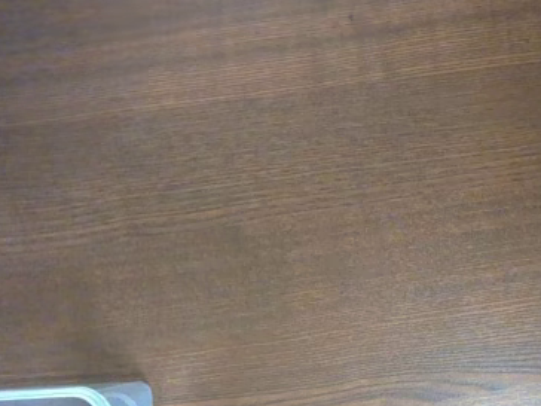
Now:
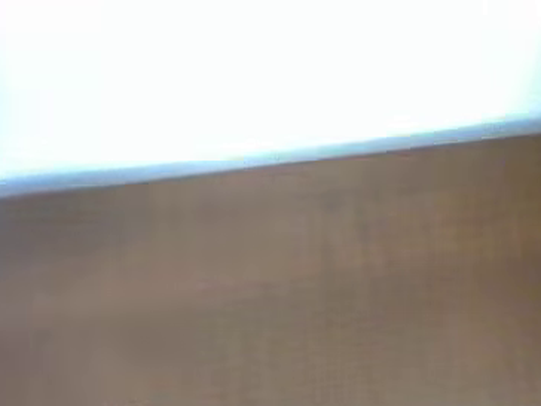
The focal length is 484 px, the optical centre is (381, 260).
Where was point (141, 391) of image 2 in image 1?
[117, 216]
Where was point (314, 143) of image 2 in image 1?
out of view
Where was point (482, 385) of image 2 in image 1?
[485, 218]
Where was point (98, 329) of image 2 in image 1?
[62, 148]
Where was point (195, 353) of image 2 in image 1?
[172, 176]
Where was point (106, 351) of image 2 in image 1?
[73, 172]
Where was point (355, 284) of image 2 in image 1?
[350, 104]
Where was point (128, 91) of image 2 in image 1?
out of view
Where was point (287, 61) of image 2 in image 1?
out of view
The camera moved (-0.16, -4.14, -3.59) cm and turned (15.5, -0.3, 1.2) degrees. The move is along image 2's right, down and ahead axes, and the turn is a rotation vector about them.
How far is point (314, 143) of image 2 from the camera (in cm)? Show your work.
Match in image 1: out of view, so can't triangulate
Depth ≈ 52.5 cm
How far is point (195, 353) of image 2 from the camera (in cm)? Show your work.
Match in image 1: (172, 176)
Lens distortion: small
Without the rotation = (172, 176) rotated by (-15.5, 0.3, -1.2) degrees = (176, 312)
Shift in y = 312 - 353 = -41 px
Pixels from centre = 312 - 260 = 52 px
Depth = (focal length × move down - pixels from centre × move ahead) / shift = (484 × (-4.14) - 52 × (-3.59)) / (-41) = (-2003.76 - (-186.68)) / (-41) = -1817.08 / (-41) = 44.3 cm
